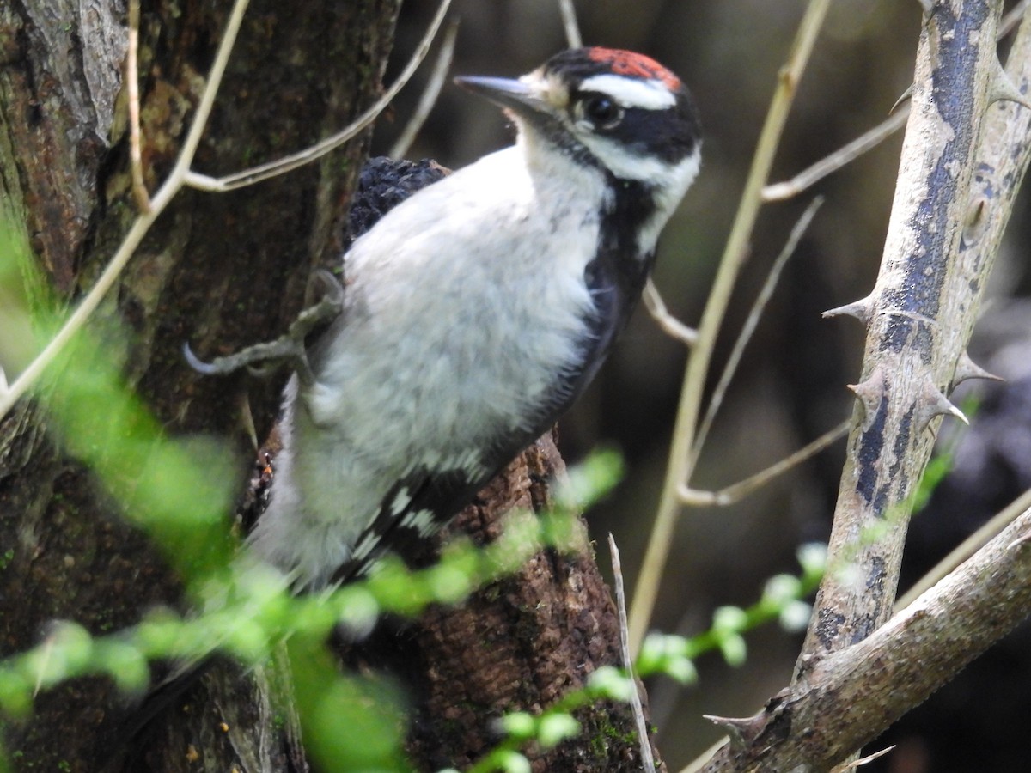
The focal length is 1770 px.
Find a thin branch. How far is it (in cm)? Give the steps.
Pixel: (753, 324)
Edges: (691, 462), (819, 196)
Apparent size = sqrt((819 - 691)^2 + (462 - 196)^2) = 295 px
Physical size ≈ 5.3 cm
Depth = focal length * physical size / apparent size = 1770 * 5.3 / 295 = 31.8 cm
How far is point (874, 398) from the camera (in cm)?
22.9
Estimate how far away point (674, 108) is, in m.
0.252
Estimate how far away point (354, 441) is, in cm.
24.5
